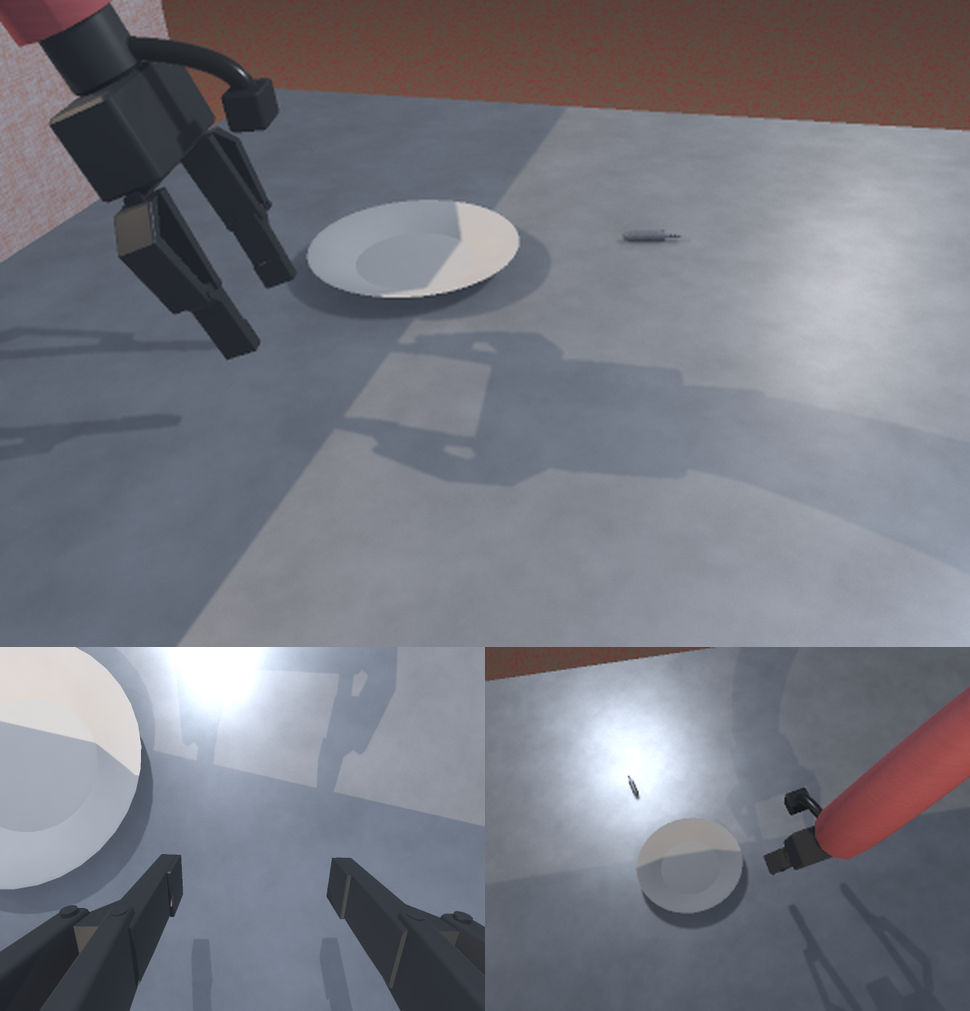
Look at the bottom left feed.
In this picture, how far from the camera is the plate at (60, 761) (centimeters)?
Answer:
17.9
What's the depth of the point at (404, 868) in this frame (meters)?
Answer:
0.176
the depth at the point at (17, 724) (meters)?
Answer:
0.181
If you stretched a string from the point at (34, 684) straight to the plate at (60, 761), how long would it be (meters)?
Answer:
0.060
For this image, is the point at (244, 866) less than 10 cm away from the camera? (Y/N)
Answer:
N
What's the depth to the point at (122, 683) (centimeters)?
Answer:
18.7
